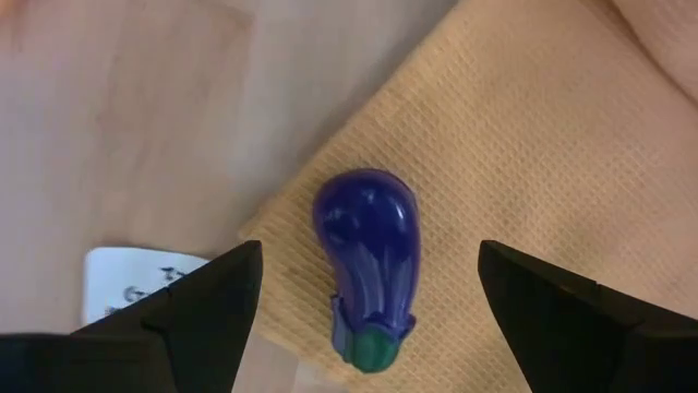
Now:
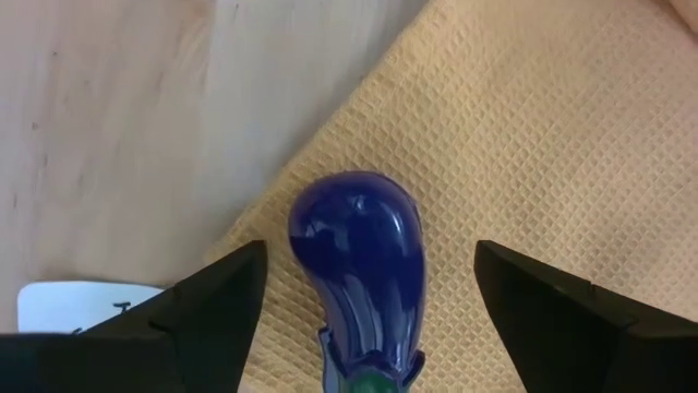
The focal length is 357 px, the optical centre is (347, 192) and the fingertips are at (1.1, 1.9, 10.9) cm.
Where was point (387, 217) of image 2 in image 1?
[392, 208]
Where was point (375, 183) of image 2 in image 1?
[383, 180]
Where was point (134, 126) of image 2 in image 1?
[180, 121]
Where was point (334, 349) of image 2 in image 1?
[343, 310]
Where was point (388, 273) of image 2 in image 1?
[391, 252]
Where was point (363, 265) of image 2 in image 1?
[372, 245]
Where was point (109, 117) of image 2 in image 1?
[159, 113]
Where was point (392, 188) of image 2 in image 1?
[397, 184]
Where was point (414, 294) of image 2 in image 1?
[411, 271]
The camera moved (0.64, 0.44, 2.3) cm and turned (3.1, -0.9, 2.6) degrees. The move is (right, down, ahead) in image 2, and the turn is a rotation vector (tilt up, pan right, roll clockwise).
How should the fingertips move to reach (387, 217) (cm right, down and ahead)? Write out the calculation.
In image 1: (392, 208)
Lens distortion: small
Corrected for the turn = (392, 208) rotated by (-3.1, 0.9, -2.6) degrees = (399, 225)
Shift in x = 399 - 387 = 12 px
Pixels from centre = 399 - 347 = 52 px
Depth = (focal length × move right - pixels from centre × move ahead) / shift = (357 × 0.64 - 52 × 2.3) / 12 = (228.48 - 119.6) / 12 = 108.88 / 12 = 9.1 cm
Right of the camera = (x - centre x) × depth / focal length = (387 - 347) × 9.1 / 357 = 1.0 cm
Down from the camera = (y - centre y) × depth / focal length = (217 - 192) × 9.1 / 357 = 0.6 cm
From the fingertips = (right, down, depth) - fingertips = (1.0, 0.6, 9.1) - (1.1, 1.9, 10.9) = (-0.1, -1.3, -1.8) cm
Would the fingertips close on that exact spot? no
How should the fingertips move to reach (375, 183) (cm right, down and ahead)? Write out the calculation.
In image 1: (383, 180)
Lens distortion: small
Corrected for the turn = (383, 180) rotated by (-3.1, 0.9, -2.6) degrees = (389, 198)
Shift in y = 198 - 183 = 15 px
Pixels from centre = 198 - 192 = 6 px
Depth = (focal length × move down - pixels from centre × move ahead) / shift = (357 × 0.44 - 6 × 2.3) / 15 = (157.08 - 13.8) / 15 = 143.28 / 15 = 9.6 cm
Right of the camera = (x - centre x) × depth / focal length = (375 - 347) × 9.6 / 357 = 0.8 cm
Down from the camera = (y - centre y) × depth / focal length = (183 - 192) × 9.6 / 357 = -0.2 cm
From the fingertips = (right, down, depth) - fingertips = (0.8, -0.2, 9.6) - (1.1, 1.9, 10.9) = (-0.3, -2.1, -1.3) cm
Would the fingertips close on that exact spot? no
